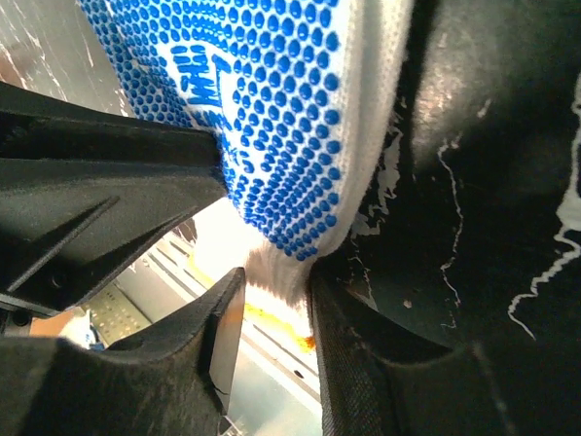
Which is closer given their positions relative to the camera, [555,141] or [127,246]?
[555,141]

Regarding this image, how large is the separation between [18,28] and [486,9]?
1.117 ft

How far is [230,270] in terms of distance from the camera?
0.492 feet

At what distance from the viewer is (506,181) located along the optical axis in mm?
75

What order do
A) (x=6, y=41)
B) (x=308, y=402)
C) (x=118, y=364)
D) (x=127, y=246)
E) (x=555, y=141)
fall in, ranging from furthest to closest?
(x=6, y=41) → (x=308, y=402) → (x=127, y=246) → (x=555, y=141) → (x=118, y=364)

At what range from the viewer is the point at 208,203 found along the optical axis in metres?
0.134

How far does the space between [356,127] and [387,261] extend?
50 mm

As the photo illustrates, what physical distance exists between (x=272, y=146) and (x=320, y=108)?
0.062ft

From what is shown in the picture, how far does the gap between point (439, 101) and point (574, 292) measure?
1.86 inches

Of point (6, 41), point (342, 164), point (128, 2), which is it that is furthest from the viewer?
point (6, 41)

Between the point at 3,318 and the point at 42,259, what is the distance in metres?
0.031

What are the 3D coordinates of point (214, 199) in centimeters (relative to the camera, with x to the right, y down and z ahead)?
(-2.6, -0.6, 13.3)

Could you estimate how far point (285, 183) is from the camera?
9.9cm

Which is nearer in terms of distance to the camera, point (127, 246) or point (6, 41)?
point (127, 246)

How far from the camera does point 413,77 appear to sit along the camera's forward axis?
0.254ft

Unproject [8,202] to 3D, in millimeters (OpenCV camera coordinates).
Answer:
(-84, -5, 111)

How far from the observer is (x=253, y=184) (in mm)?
108

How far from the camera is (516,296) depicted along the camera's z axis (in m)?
0.087

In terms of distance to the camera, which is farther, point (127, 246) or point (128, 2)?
point (127, 246)

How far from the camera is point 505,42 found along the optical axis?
6.2 cm

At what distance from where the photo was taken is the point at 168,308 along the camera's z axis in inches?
19.13

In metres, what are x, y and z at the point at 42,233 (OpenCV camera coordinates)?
(-0.083, 0.005, 0.125)

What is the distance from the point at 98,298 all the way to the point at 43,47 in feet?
2.211
